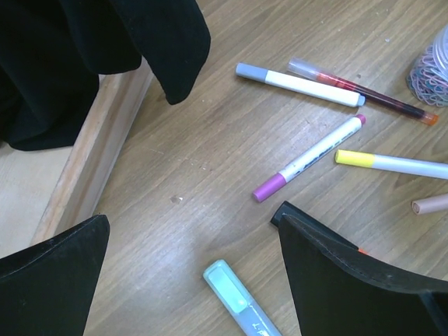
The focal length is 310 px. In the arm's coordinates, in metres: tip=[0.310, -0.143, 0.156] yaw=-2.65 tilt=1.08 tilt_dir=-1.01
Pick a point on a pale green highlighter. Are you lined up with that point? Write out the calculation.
Pale green highlighter: pixel (246, 313)
Spot straight below the gripper: (218, 234)
Error right in the picture ~ 0.024 m
Error up in the picture ~ -0.066 m
Picture right, in the arm's axes = (cos(yaw), sin(yaw)) = (cos(-2.65), sin(-2.65)) = (-0.882, -0.472)
Picture up, in the arm's axes = (-sin(yaw), cos(yaw)) = (0.472, -0.882)
Move = error right * picture right + error up * picture up = 0.024 * (-0.882, -0.472) + (-0.066) * (0.472, -0.882) = (-0.052, 0.047) m
New position = tip + move = (0.310, -0.143) + (-0.052, 0.047) = (0.258, -0.096) m
Length of the move = sqrt((-0.052)**2 + 0.047**2) = 0.070 m
Lined up (within 0.02 m)? 0.070 >= 0.02, so no
